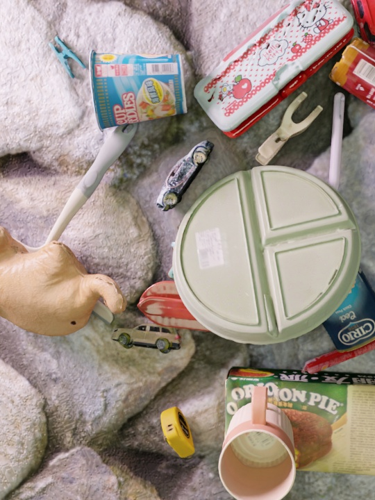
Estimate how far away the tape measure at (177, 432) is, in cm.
82.8
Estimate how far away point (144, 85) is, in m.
0.729
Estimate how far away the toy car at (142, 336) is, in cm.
82.9
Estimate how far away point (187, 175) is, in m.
0.785
